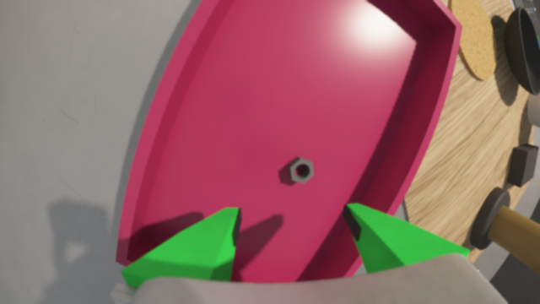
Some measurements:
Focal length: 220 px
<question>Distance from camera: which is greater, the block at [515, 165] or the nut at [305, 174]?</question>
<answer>The block</answer>
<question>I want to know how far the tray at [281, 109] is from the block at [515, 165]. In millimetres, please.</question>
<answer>348mm</answer>
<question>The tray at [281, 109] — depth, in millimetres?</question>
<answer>118mm</answer>
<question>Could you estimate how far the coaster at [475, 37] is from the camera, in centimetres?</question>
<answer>12.5cm</answer>
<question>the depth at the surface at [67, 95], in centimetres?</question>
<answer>10.0cm</answer>
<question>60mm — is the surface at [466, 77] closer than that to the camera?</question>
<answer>No</answer>
